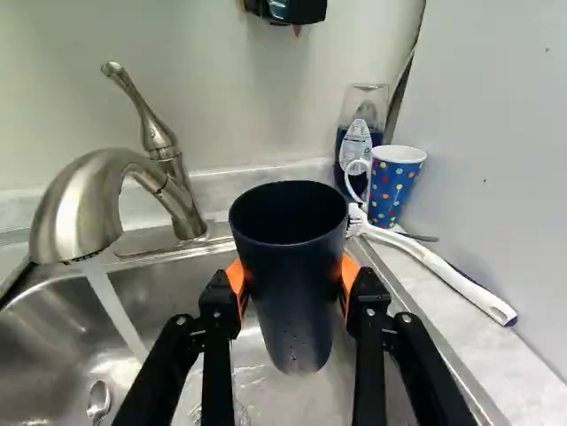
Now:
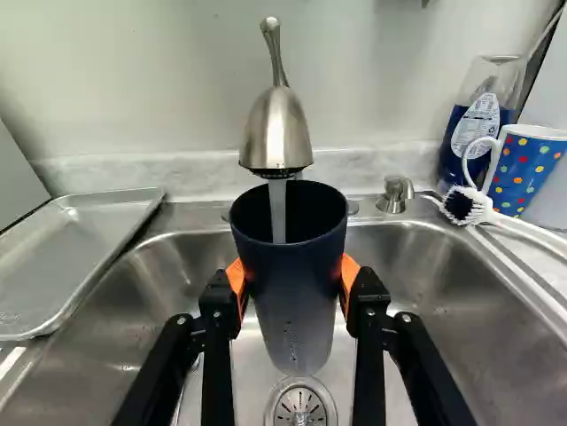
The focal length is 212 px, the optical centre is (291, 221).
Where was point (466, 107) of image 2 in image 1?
[345, 131]
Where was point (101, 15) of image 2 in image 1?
out of view
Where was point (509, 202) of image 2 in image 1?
[383, 214]
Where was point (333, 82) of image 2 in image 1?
[221, 107]
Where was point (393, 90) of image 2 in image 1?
[283, 113]
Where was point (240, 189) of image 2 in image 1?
[141, 217]
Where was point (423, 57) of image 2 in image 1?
[305, 83]
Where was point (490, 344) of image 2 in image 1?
hidden
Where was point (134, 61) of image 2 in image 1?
out of view
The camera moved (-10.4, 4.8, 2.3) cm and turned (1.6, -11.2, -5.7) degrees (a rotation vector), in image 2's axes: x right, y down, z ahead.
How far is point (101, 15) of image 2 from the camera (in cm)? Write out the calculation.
In image 1: out of view, so can't triangulate
Depth by eye ≈ 31.0 cm
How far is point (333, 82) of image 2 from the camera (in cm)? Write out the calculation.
In image 1: (221, 107)
Lens distortion: small
Without the rotation = (221, 107) rotated by (-1.6, 11.2, 5.7) degrees = (276, 115)
Shift in x = 276 - 333 = -57 px
Pixels from centre = 276 - 291 = -15 px
Depth = (focal length · move right - pixels from centre · move ahead) / shift = (212 · (-10.4) - (-15) · 2.3) / (-57) = (-2204.8 - (-34.5)) / (-57) = -2170.3 / (-57) = 38.1 cm
